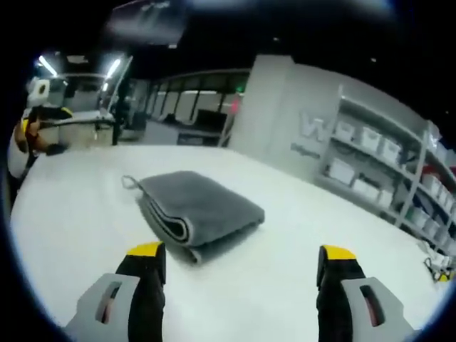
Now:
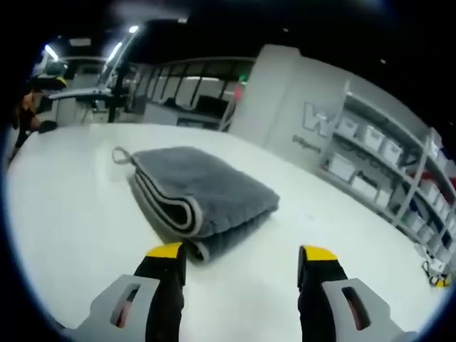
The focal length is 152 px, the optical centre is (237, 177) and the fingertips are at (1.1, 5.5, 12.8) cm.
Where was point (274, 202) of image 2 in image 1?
[260, 215]
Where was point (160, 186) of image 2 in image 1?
[163, 207]
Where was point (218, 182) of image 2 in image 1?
[209, 201]
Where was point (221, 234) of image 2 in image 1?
[210, 243]
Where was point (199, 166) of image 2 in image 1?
[194, 189]
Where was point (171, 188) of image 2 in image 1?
[171, 209]
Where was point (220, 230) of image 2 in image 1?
[209, 240]
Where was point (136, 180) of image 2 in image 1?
[144, 202]
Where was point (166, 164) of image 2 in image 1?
[167, 189]
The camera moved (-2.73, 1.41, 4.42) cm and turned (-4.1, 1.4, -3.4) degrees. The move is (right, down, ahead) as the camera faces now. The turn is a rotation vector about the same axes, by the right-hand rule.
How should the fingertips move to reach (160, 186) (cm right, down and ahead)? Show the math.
Match in image 1: (163, 207)
Lens distortion: small
Corrected for the turn = (163, 207) rotated by (4.1, -1.4, 3.4) degrees = (158, 192)
Parallax in y = 192 - 186 = 6 px, too small to triangulate
Depth by eye: about 13.6 cm
Right of the camera: about -7.6 cm
Down from the camera: about 0.9 cm
Offset = (right, down, depth) - fingertips = (-7.6, 0.9, 13.6) - (1.1, 5.5, 12.8) = (-8.7, -4.6, 0.8) cm
Would the fingertips close on that exact spot? no
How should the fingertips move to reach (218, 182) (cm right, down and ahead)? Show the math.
Match in image 1: (209, 201)
Lens distortion: small
Corrected for the turn = (209, 201) rotated by (4.1, -1.4, 3.4) degrees = (204, 188)
Parallax in x = 204 - 218 = -14 px
Pixels from centre = 204 - 237 = -33 px
Depth = (focal length * move right - pixels from centre * move ahead) / parallax = (152 * (-2.73) - (-33) * 4.42) / (-14) = (-414.96 - (-145.86)) / (-14) = -269.1 / (-14) = 19.2 cm
Right of the camera = (x - centre x) * depth / focal length = (218 - 237) * 19.2 / 152 = -2.4 cm
Down from the camera = (y - centre y) * depth / focal length = (182 - 177) * 19.2 / 152 = 0.6 cm
Offset = (right, down, depth) - fingertips = (-2.4, 0.6, 19.2) - (1.1, 5.5, 12.8) = (-3.5, -4.9, 6.4) cm
Would the fingertips close on that exact spot? no
